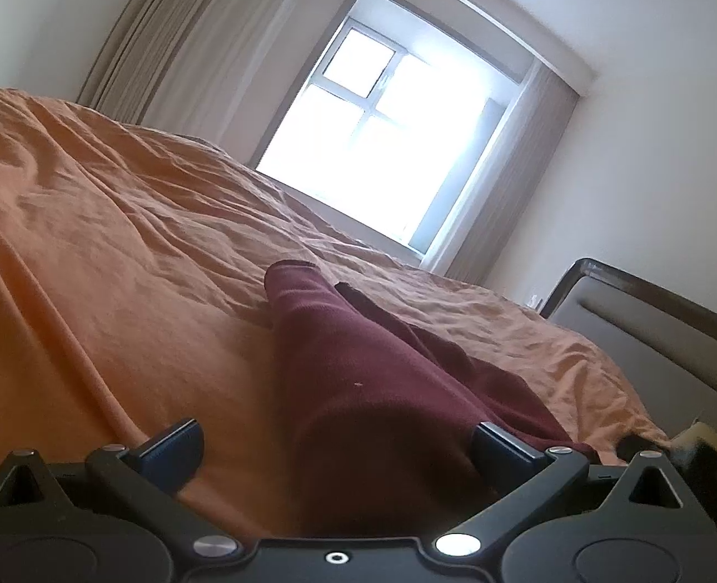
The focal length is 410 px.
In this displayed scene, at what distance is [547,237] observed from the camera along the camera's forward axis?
2.583 metres

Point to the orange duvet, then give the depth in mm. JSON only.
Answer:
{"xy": [55, 255], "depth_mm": 187}

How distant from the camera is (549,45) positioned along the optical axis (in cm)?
247.6

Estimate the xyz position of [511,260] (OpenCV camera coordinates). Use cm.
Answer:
(110.7, -23.4, 287.5)

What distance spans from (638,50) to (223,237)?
301.2cm

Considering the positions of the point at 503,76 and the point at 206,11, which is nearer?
the point at 206,11

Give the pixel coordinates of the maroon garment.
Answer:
(361, 383)

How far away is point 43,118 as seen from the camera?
0.410 meters

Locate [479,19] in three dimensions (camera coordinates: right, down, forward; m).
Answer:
(0.933, -2.081, 2.575)

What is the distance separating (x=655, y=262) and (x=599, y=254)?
0.429m

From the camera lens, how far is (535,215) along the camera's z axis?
2.806 meters

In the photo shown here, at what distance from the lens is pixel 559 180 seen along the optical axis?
267.8cm

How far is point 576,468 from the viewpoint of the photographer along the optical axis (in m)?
0.082

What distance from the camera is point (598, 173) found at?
2.284 meters

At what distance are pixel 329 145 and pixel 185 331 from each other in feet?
11.053

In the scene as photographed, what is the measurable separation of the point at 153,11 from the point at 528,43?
8.719 feet

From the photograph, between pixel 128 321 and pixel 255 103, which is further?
pixel 255 103

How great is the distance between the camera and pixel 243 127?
2.635 metres
